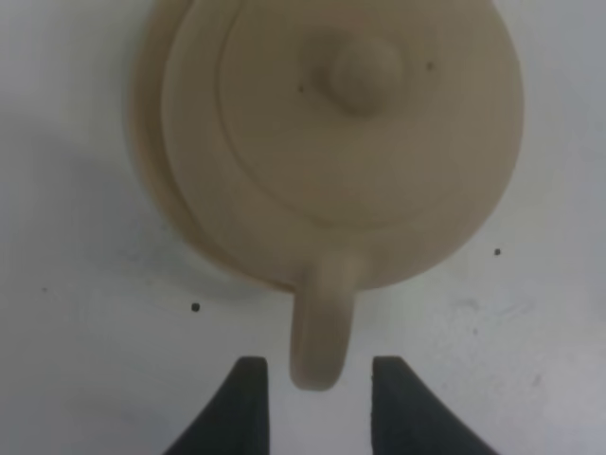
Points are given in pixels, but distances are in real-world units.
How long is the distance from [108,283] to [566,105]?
0.168 meters

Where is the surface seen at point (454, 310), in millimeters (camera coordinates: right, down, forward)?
(55, 30, 207)

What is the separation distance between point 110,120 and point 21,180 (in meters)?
0.035

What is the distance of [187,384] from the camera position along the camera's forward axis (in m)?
0.206

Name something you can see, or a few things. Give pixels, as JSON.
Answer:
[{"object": "teapot", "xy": [331, 122]}, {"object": "small knob", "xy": [364, 74]}]

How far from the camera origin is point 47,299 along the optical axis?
19.8 cm

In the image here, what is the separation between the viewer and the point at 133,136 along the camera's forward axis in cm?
18.9

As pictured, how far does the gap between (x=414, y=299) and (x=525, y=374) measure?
0.051 meters

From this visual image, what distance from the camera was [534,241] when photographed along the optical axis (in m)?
0.205

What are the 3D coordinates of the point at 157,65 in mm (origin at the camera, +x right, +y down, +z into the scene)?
(-45, -50, 182)

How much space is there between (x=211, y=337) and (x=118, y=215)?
53mm

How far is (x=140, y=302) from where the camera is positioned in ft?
0.656

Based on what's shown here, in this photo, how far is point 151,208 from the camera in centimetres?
19.6

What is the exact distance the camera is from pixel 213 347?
20.4cm

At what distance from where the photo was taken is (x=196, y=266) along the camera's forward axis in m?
0.199
